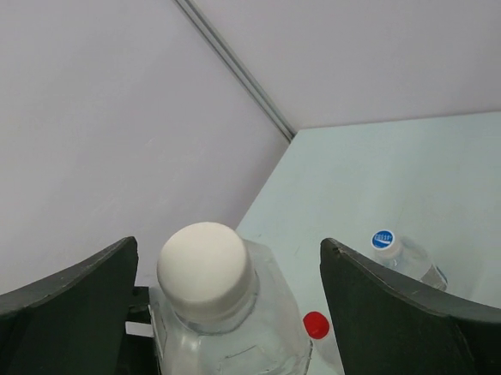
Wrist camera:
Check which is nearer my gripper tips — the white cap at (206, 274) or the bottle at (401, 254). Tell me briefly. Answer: Should be the white cap.
